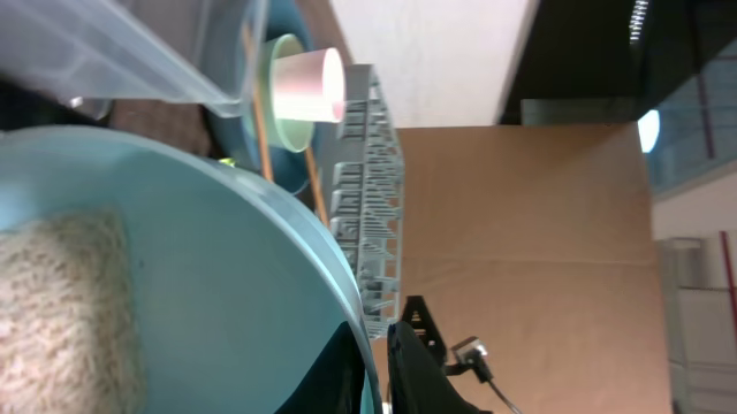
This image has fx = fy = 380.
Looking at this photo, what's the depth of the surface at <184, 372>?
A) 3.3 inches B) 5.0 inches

B

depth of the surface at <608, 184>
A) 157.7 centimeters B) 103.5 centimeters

B

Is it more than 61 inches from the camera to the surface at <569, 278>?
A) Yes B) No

B

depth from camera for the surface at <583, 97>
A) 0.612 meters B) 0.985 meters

B

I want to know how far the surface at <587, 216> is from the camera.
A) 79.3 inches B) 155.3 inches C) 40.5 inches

C

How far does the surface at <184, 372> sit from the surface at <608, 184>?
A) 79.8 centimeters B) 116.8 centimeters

B

